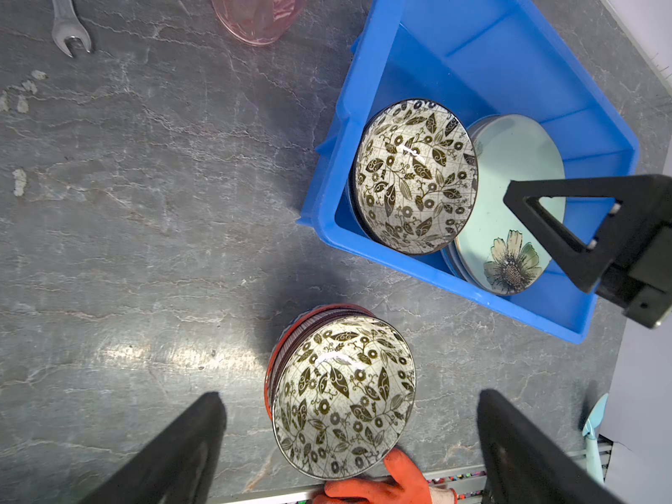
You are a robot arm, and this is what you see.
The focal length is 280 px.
Which one is closer up, the surface at (661, 228) or the surface at (295, 221)?
The surface at (661, 228).

Which one is closer up, the surface at (260, 51) or the surface at (629, 267)?
The surface at (629, 267).

Which one is closer up, the surface at (464, 358) or the surface at (140, 308)?
The surface at (140, 308).

From this vantage point, how far off is the surface at (112, 417)?
0.238 m.

